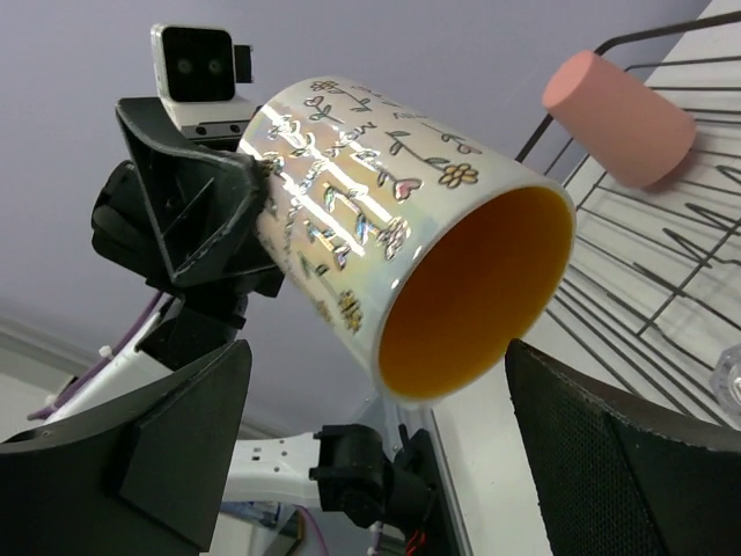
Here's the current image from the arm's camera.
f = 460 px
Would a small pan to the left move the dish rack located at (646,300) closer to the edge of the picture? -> yes
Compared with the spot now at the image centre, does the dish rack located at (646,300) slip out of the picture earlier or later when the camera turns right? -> later
